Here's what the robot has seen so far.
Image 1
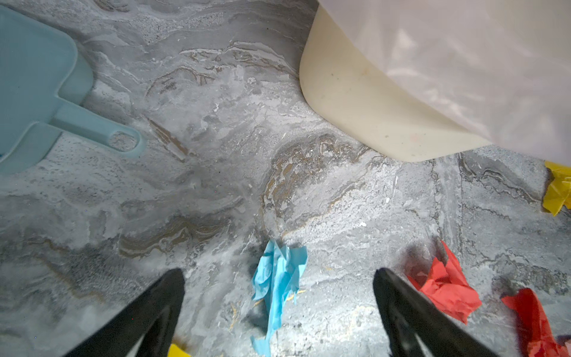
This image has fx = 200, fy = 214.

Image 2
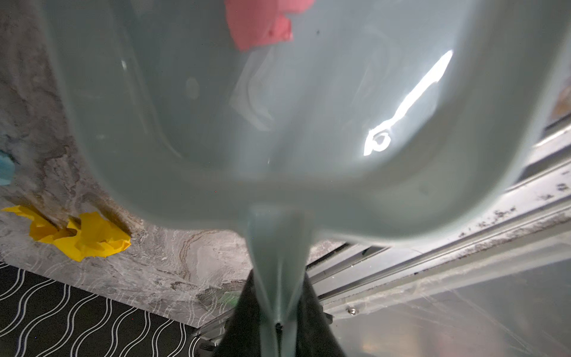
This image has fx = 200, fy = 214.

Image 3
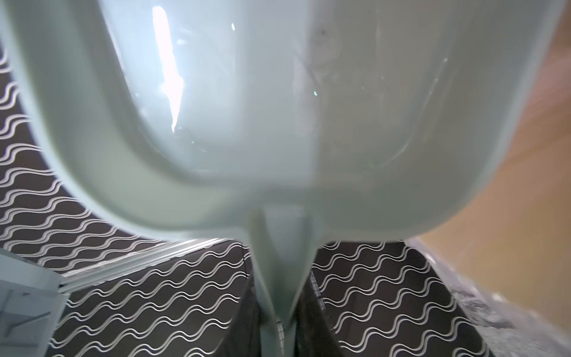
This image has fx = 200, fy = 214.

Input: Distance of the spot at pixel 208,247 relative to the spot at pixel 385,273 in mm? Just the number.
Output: 507
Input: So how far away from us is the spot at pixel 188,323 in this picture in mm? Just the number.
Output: 488
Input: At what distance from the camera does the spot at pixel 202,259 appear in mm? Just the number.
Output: 585
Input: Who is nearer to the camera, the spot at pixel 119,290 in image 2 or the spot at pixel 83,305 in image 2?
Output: spot at pixel 119,290 in image 2
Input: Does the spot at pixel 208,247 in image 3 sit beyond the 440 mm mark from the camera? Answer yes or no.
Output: Yes
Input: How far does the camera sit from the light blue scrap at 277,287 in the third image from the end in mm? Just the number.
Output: 160
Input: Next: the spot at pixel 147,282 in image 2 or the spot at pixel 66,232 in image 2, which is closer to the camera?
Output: spot at pixel 66,232 in image 2
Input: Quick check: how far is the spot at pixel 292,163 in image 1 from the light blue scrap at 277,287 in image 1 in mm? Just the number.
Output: 106
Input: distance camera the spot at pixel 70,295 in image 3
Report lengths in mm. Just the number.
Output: 547
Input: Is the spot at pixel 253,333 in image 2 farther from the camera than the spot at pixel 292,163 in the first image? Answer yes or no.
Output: No
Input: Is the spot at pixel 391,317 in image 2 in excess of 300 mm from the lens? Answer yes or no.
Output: No
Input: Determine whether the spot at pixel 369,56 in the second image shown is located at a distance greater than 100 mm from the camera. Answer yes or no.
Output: No
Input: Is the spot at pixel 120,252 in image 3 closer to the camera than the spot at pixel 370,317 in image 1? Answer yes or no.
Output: No
